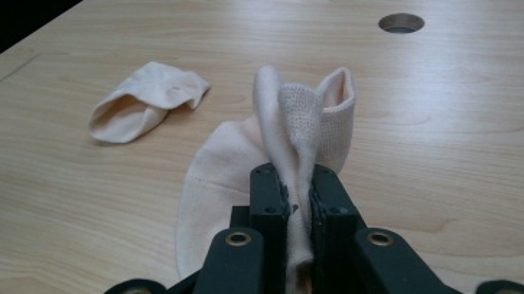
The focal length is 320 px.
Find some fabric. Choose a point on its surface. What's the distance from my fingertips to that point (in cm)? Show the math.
Where the fingertips would meet: at (289, 190), depth ~ 11.2 cm
Fabric: at (162, 87), depth ~ 30.8 cm
Ahead = object depth - fingertip depth = 30.8 - 11.2 = 19.6 cm
Right of the fingertips ~ -11.0 cm
Down from the fingertips ~ -9.1 cm
Total distance = sqrt(ahead**2 + right**2 + down**2) = sqrt(19.6**2 + (-11.0)**2 + (-9.1)**2) = 24.2 cm
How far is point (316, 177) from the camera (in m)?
0.098
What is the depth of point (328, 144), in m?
0.114
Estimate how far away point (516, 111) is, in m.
0.249
